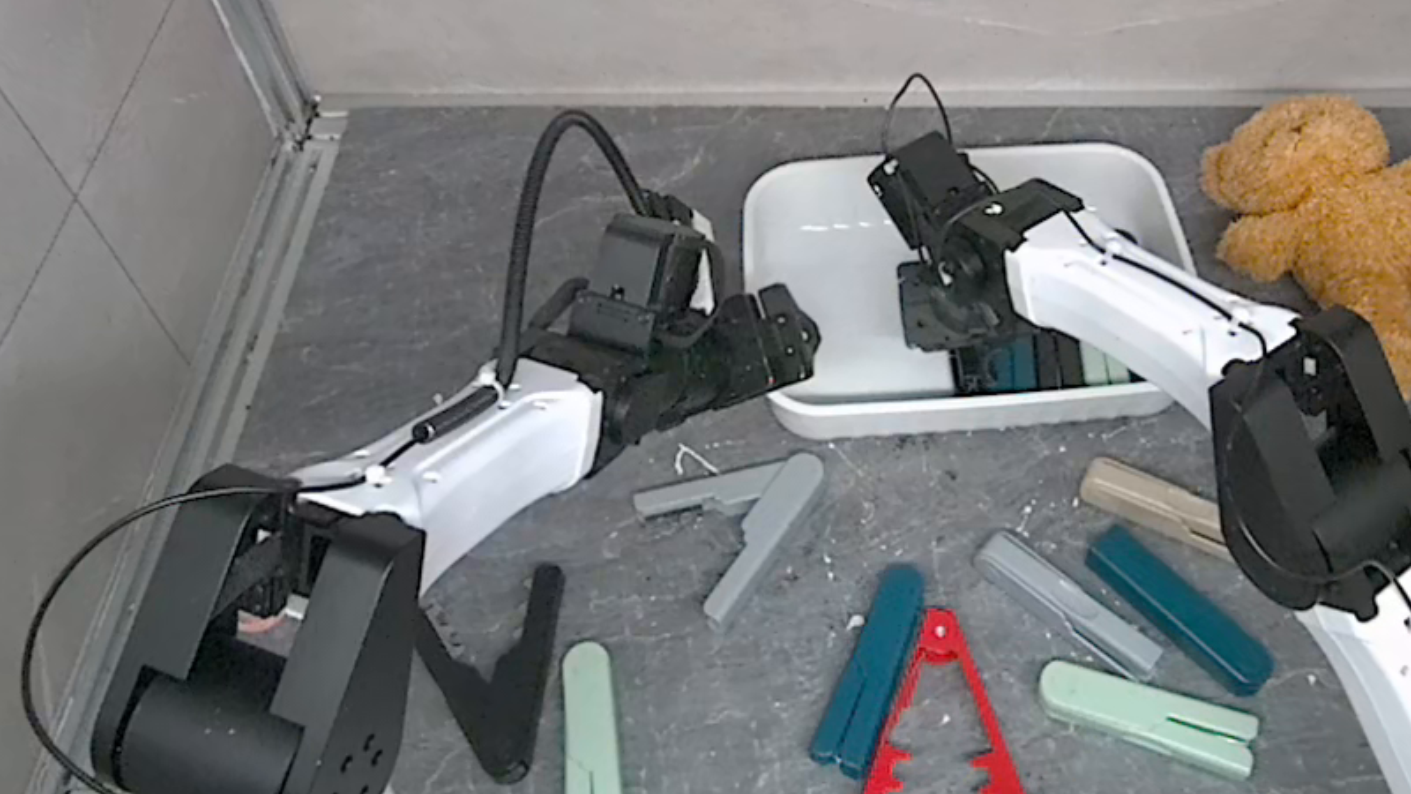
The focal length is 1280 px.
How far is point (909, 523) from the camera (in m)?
0.96
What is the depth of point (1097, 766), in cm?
84.7
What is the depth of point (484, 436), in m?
0.59
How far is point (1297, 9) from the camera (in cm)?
119.2
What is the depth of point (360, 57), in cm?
122.9
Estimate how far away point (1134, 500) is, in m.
0.93
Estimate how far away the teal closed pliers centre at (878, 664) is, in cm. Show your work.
Actual size ~ 14.5 cm
Edges: (842, 766), (913, 563)
Size in pixels = sqrt((913 - 842)**2 + (766 - 563)**2) = 215 px
Distance from the camera = focal length * actual size / size in pixels = 1280 * 14.5 / 215 = 86.3 cm
